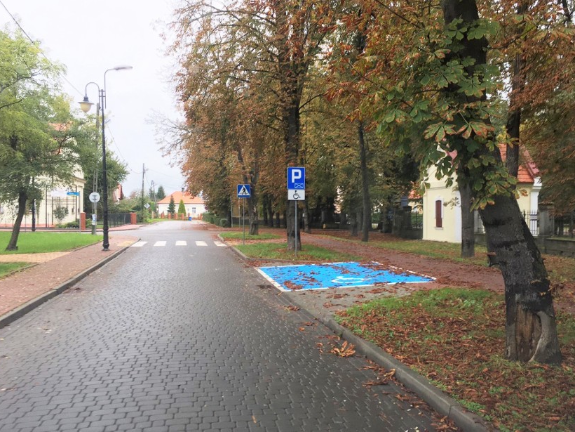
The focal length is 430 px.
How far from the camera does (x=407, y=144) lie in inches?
201

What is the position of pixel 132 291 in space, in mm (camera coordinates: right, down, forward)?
(-3632, 1763, 10211)

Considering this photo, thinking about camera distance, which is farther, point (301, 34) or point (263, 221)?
point (263, 221)

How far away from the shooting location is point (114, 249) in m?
20.2

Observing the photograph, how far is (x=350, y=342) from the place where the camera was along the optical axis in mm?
6139

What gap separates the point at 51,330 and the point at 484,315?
21.8 feet

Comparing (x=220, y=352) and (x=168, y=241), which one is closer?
(x=220, y=352)

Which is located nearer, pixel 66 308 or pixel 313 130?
pixel 66 308

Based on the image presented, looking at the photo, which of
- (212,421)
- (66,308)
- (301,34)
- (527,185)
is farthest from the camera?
(527,185)

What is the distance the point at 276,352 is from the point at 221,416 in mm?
1886

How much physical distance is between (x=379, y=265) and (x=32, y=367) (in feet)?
34.9

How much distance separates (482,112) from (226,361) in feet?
13.1

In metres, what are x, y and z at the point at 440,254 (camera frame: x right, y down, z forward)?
(6.28, 1.58, 17.73)

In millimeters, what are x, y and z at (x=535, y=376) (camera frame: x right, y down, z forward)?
(2410, 1554, 4199)

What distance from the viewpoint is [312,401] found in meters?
4.15

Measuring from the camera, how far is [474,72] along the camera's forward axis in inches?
185

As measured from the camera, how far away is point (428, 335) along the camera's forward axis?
19.2 ft

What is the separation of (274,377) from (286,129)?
14192 millimetres

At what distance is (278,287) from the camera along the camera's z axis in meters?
10.6

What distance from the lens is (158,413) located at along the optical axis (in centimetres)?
384

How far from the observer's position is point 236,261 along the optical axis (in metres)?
16.5

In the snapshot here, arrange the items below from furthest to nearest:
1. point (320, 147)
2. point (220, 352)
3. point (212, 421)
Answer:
point (320, 147) → point (220, 352) → point (212, 421)

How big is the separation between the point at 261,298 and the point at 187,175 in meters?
32.4
